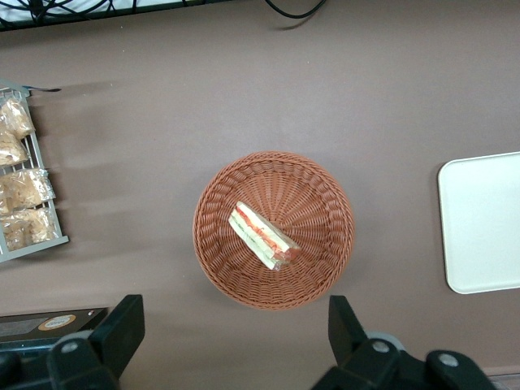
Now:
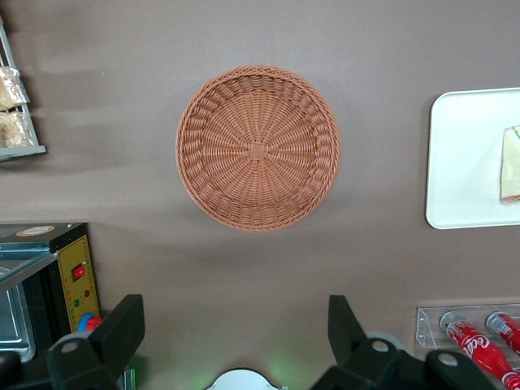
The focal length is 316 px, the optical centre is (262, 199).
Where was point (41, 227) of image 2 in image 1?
[62, 317]
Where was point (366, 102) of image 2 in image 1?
[373, 175]
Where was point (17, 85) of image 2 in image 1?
[45, 184]
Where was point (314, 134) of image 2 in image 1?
[326, 209]
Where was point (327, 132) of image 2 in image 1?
[338, 208]
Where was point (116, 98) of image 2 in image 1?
[135, 187]
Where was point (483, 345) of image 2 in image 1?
out of view
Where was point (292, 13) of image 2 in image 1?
[295, 100]
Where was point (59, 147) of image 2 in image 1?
[81, 235]
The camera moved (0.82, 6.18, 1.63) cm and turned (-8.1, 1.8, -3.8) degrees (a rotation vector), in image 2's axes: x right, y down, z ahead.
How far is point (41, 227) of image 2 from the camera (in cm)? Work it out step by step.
Match in image 1: (62, 317)
Lens distortion: small
Corrected for the turn = (62, 317) rotated by (8.1, -1.8, 3.8) degrees = (50, 257)
Parallax in y = 257 - 227 = 30 px
Pixels from centre = 257 - 199 = 58 px
Depth = (focal length · move down - pixels from centre · move ahead) / parallax = (316 · 6.18 - 58 · 1.63) / 30 = (1952.88 - 94.54) / 30 = 1858.34 / 30 = 61.9 cm
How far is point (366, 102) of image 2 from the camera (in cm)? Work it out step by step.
Match in image 1: (373, 175)
Lens distortion: small
Corrected for the turn = (373, 175) rotated by (8.1, -1.8, 3.8) degrees = (367, 137)
Parallax in y = 137 - 102 = 35 px
Pixels from centre = 137 - 199 = -62 px
Depth = (focal length · move down - pixels from centre · move ahead) / parallax = (316 · 6.18 - (-62) · 1.63) / 35 = (1952.88 - (-101.06)) / 35 = 2053.94 / 35 = 58.7 cm
